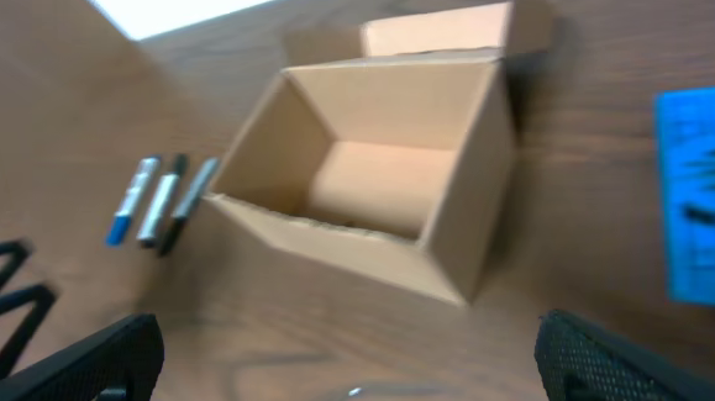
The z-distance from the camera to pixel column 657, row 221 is 10.2 inches.
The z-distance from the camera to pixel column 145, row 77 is 30.2 inches.
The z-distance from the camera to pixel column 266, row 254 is 15.2 inches.
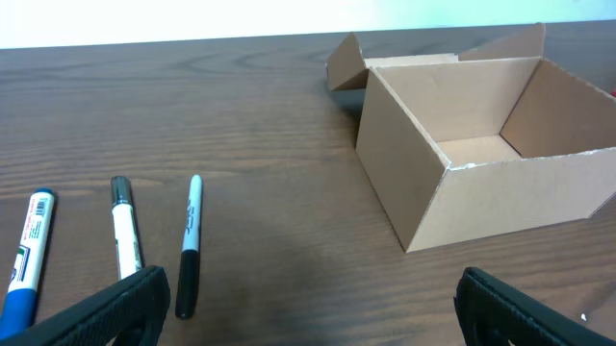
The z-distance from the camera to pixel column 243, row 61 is 19.6 inches.
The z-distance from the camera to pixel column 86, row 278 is 9.2 inches.
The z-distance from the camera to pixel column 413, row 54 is 21.6 inches.
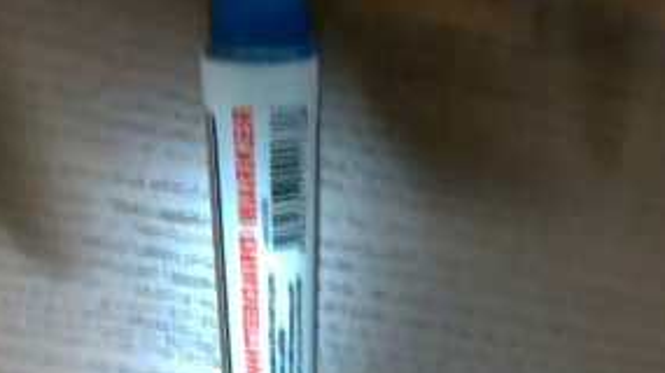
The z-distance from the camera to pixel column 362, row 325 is 5.2 inches.
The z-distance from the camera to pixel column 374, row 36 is 4.5 inches.
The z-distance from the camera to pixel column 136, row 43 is 4.5 inches.
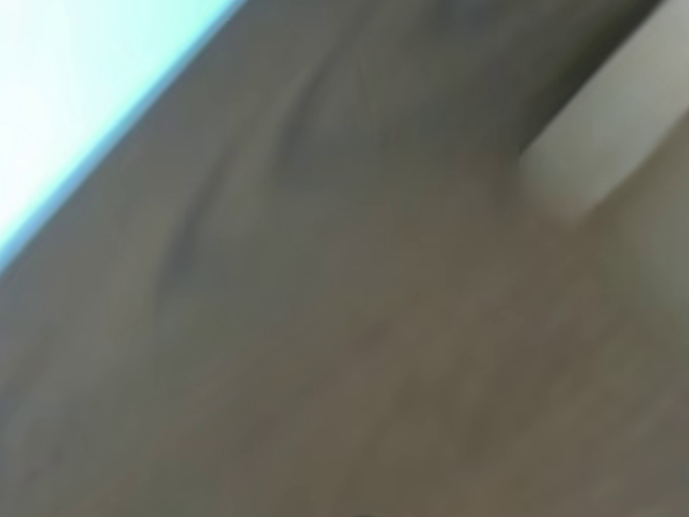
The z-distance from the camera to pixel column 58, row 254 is 21.3 inches.
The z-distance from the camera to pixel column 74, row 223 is 21.2 inches.
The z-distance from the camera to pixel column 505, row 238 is 15.0 inches.
